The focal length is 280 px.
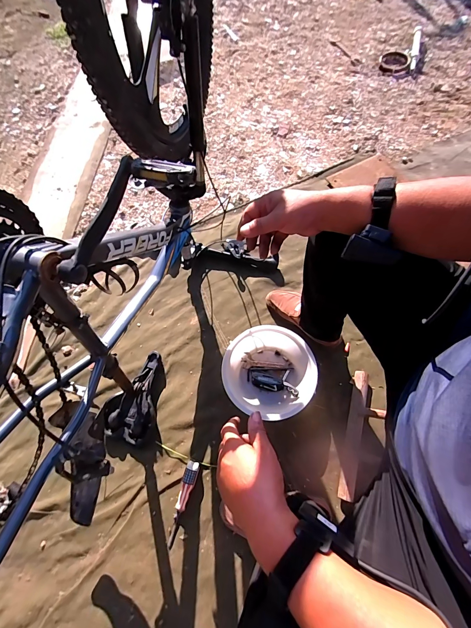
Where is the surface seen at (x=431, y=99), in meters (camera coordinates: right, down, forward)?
(0.842, -0.923, 1.210)

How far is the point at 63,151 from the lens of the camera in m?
1.260

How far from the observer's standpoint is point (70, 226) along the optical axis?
1.059 meters

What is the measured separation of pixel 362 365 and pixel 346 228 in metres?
0.532

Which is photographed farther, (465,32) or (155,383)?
(465,32)

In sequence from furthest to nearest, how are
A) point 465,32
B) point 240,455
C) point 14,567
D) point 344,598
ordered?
point 465,32 > point 14,567 > point 240,455 > point 344,598

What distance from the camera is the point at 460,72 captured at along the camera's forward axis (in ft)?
4.098

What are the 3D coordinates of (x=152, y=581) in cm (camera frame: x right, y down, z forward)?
(-19.2, 61.7, 64.8)

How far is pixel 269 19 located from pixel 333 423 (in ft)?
6.903

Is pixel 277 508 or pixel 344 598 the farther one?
pixel 277 508

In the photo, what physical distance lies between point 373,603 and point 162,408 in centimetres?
65.0

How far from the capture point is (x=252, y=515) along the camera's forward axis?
1.022ft

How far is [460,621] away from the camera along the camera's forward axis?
0.259 metres

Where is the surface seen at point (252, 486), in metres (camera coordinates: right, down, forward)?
(0.019, 0.197, 0.321)

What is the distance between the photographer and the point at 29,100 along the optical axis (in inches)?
54.90

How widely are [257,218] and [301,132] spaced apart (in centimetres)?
107.6

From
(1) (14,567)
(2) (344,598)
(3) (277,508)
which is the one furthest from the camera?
(1) (14,567)

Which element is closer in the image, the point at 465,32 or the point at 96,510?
the point at 96,510

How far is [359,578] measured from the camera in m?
0.270

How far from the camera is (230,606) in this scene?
64.6 centimetres

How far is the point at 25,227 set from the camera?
399 millimetres

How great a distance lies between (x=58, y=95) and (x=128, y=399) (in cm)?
157.4

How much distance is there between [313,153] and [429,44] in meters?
0.832
